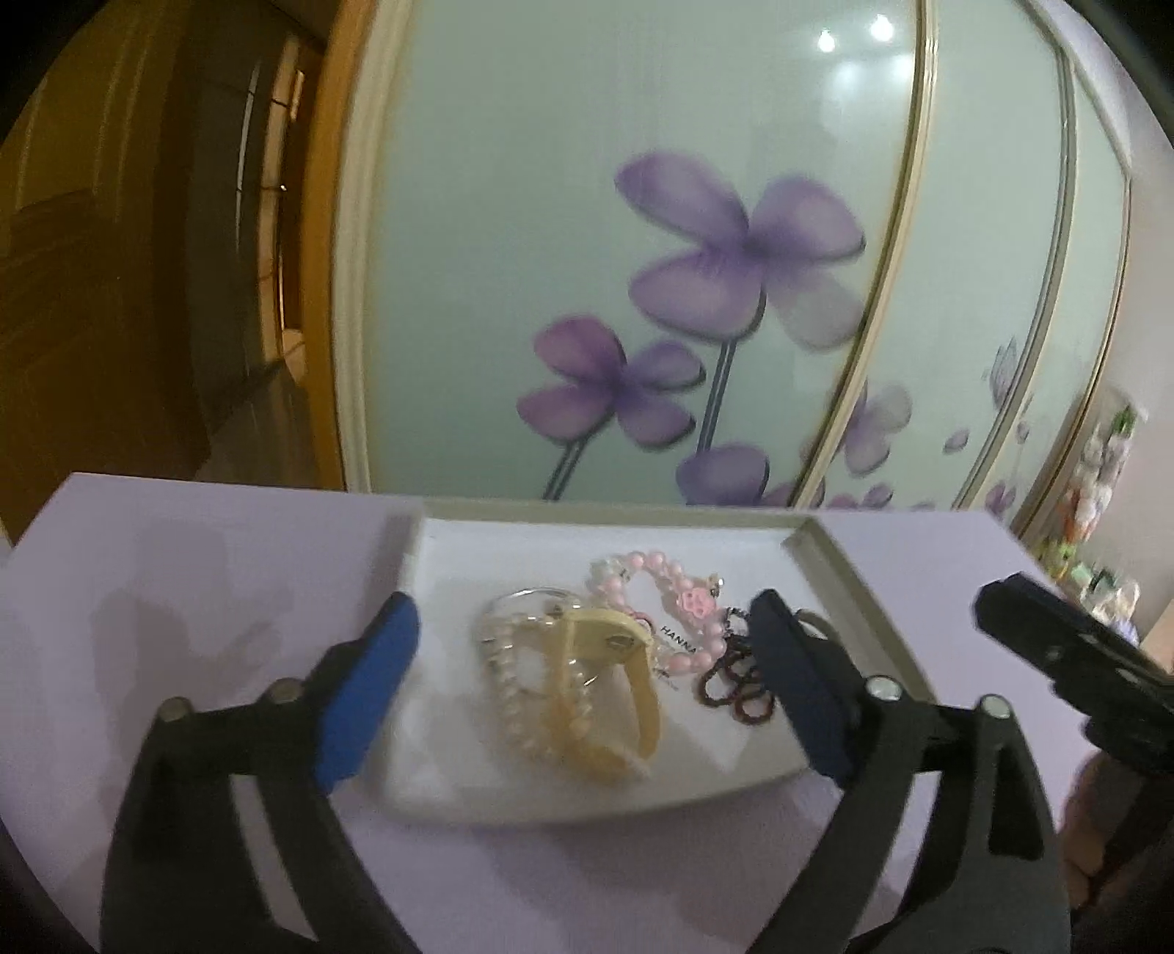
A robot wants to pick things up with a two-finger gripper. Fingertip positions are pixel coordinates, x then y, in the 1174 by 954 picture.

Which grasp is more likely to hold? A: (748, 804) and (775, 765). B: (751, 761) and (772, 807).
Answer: B

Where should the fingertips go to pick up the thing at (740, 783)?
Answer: [[702, 775], [719, 824]]

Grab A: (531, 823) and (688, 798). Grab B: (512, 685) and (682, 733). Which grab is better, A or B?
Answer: B

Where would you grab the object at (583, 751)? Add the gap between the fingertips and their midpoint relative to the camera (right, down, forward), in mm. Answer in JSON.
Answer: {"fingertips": [[520, 707], [676, 706]], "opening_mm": 75, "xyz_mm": [7, 107, 190]}

